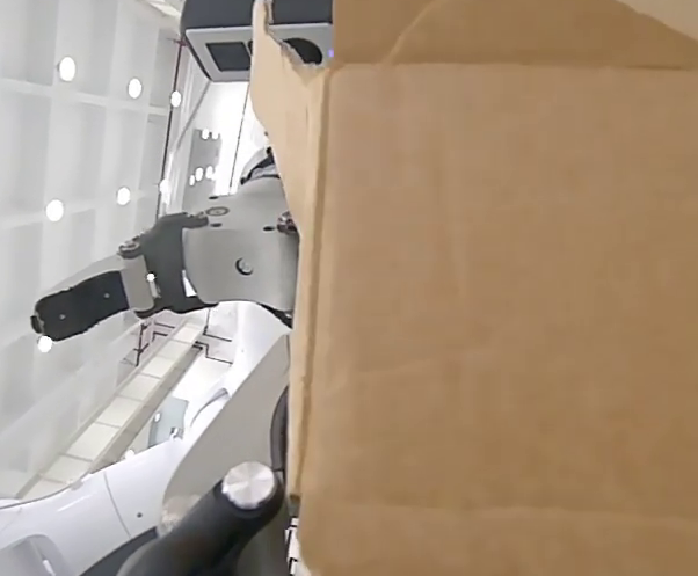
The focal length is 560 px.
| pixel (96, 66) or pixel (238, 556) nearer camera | Pixel (238, 556). |
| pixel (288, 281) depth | 0.25 meters. |
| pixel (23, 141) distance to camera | 5.25 meters. |
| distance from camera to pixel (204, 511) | 0.08 meters. |
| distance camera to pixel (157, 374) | 6.99 meters. |
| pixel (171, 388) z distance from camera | 6.78 meters. |
